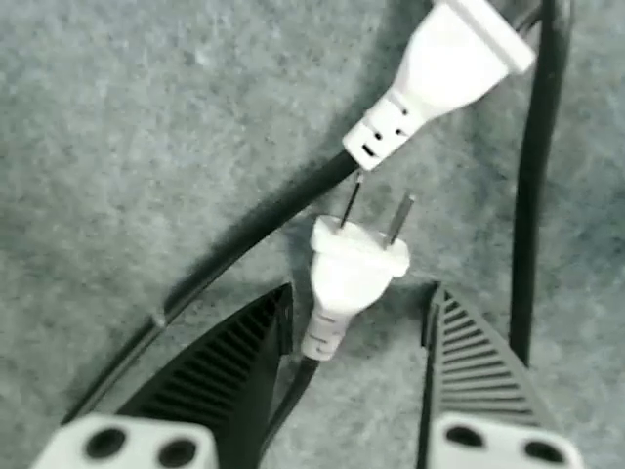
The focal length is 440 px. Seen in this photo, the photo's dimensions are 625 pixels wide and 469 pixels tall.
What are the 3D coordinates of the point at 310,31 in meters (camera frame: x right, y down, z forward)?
(0.000, -0.044, 0.094)

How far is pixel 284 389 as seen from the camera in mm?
132

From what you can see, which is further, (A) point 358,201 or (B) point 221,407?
(A) point 358,201

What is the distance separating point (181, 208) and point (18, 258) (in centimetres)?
5.0

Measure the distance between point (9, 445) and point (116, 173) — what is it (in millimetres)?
110

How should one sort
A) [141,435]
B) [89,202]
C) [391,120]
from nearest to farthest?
[141,435] < [391,120] < [89,202]

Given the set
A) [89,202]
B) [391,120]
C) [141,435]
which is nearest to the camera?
[141,435]

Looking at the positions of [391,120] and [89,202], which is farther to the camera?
[89,202]

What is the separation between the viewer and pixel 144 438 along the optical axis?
2.78 inches

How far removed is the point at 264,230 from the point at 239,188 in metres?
0.012

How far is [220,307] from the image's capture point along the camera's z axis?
12.2 cm

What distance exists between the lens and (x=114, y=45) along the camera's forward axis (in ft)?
0.323

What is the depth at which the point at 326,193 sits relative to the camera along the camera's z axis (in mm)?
108

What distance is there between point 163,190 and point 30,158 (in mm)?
34

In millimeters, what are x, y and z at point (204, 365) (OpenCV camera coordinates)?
(-23, 27, 93)

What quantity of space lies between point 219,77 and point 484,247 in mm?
75

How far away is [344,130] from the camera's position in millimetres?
101

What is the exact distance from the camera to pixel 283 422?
13.5 centimetres

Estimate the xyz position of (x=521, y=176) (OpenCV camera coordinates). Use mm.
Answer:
(48, -14, 101)

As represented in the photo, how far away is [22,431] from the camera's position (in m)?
0.146

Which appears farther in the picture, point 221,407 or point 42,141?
point 42,141

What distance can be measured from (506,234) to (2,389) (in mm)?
157

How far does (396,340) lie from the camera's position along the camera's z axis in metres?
0.121
